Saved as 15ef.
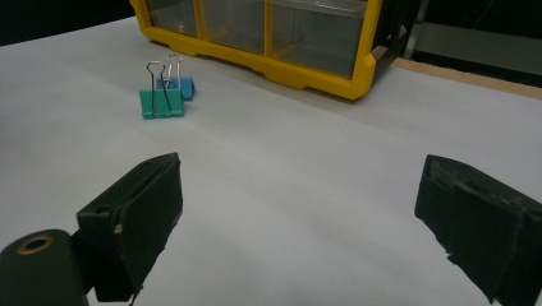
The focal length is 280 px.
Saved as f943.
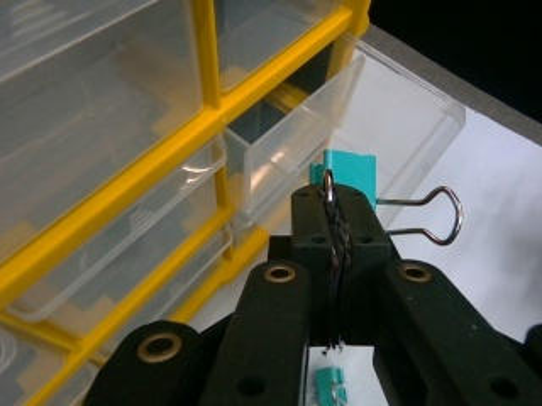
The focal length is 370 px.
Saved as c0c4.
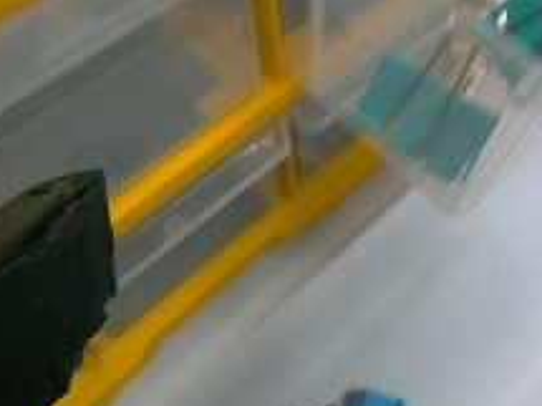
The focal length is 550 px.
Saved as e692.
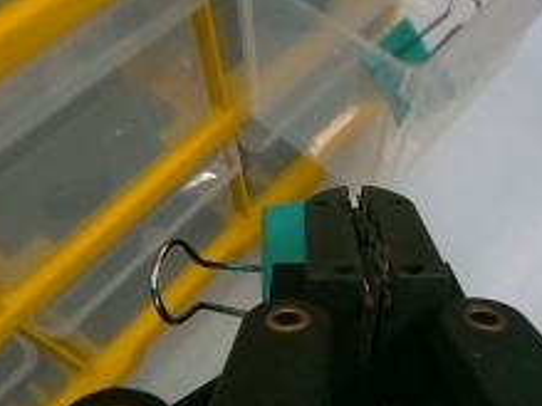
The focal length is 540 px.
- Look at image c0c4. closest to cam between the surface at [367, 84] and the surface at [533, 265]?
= surface at [367, 84]
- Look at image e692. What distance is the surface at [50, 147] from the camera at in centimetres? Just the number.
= 18.1
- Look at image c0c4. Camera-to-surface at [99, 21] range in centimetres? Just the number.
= 12.2
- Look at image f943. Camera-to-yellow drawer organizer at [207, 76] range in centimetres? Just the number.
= 16.3
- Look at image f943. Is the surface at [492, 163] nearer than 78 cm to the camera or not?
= Yep
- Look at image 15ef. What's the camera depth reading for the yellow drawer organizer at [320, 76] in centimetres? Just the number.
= 31.7
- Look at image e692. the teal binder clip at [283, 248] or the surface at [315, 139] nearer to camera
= teal binder clip at [283, 248]
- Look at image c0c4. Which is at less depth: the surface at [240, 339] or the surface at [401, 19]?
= surface at [401, 19]
